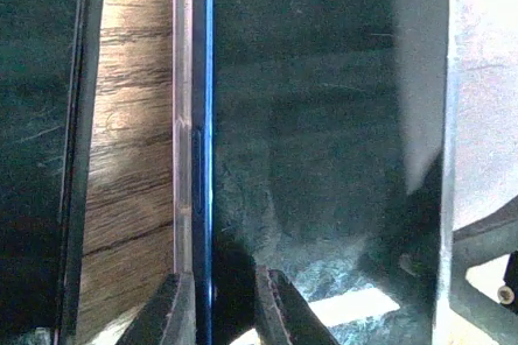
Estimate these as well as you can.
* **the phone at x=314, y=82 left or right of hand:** right
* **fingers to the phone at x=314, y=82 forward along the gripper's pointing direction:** 2.6cm
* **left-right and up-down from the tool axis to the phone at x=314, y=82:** right by 2.0cm, then up by 3.9cm
